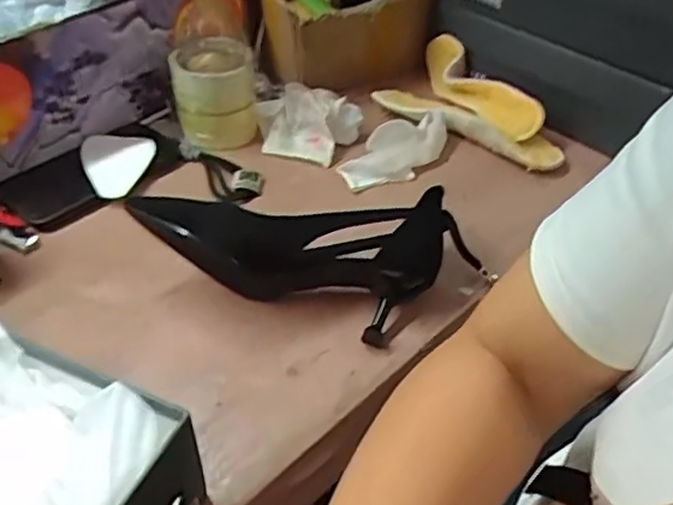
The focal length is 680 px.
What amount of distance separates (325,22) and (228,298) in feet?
1.132

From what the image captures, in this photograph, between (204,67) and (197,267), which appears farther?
(204,67)

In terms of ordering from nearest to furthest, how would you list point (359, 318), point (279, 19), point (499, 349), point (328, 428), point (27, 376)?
point (499, 349) → point (27, 376) → point (328, 428) → point (359, 318) → point (279, 19)

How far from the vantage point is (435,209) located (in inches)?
22.10

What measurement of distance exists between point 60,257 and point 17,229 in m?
0.049

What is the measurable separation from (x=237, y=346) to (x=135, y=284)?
0.389ft

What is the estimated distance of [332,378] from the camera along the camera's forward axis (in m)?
0.510

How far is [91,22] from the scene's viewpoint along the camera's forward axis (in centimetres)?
64.2

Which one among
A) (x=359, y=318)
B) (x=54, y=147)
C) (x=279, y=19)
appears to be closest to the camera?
(x=359, y=318)

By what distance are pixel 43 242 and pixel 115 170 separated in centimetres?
11.8

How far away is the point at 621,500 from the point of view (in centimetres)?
26.7

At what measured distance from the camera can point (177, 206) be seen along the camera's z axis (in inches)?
20.13

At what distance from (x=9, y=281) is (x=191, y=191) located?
223 mm

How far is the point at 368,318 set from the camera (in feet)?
1.791

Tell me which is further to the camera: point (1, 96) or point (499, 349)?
point (1, 96)

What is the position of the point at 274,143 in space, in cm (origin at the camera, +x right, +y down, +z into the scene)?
(-6.5, -11.5, 71.6)

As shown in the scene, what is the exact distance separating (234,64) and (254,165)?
11.8cm

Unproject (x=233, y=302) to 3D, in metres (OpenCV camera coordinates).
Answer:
(-0.085, 0.041, 0.563)

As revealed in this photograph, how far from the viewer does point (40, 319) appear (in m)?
0.535

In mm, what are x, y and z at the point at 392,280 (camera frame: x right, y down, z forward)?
(46, 23, 552)

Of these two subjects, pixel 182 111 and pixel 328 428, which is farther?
pixel 182 111

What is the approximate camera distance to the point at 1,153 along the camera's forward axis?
2.145ft

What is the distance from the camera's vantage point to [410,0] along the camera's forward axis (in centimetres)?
79.1
